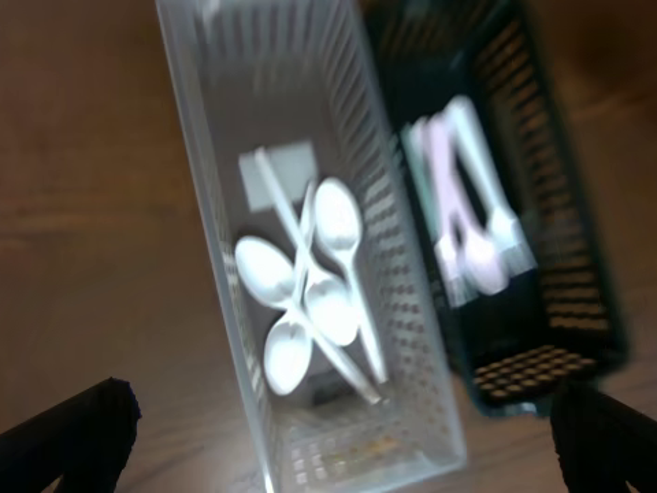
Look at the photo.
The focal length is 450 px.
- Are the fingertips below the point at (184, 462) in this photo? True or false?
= false
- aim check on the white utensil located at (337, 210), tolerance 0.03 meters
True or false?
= false
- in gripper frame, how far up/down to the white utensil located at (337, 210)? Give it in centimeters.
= down by 5.9
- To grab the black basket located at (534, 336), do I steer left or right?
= right
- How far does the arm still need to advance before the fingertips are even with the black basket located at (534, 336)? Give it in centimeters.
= 23.7
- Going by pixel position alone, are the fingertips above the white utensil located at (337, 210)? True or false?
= false
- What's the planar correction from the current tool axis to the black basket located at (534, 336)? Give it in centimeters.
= right by 16.8 and down by 16.3
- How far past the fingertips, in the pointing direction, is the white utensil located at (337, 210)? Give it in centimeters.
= 26.5
